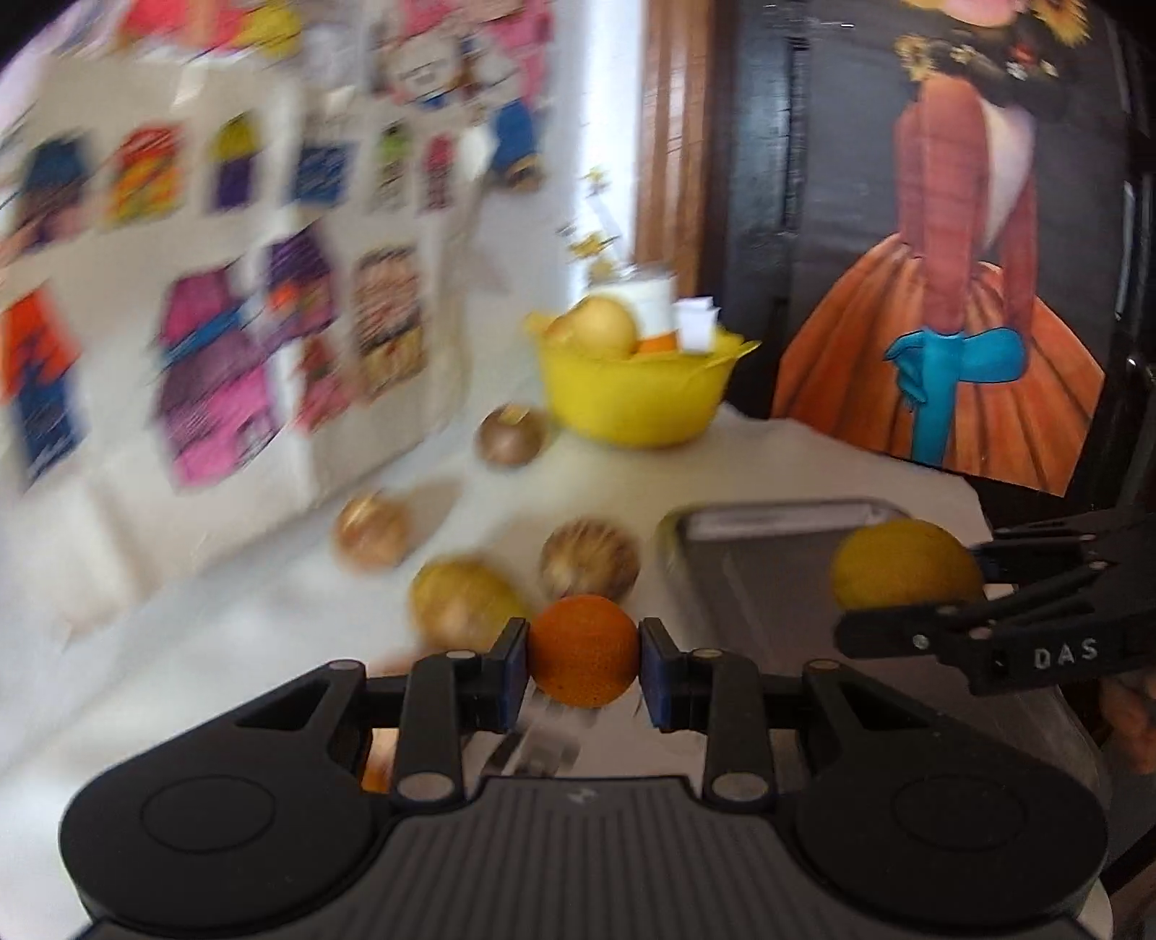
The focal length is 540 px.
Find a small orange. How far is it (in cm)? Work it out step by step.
Location: (584, 641)
Endpoints: (583, 596), (583, 707)
Apparent span = 707 - 596 = 111 px
Actual span ~ 3.1 cm
Depth = focal length * actual span / apparent span = 540 * 3.1 / 111 = 15.1 cm
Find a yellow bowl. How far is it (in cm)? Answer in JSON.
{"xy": [652, 399], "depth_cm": 43.6}
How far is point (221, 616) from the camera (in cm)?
25.0
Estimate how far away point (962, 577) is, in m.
0.17
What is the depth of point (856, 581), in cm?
19.6
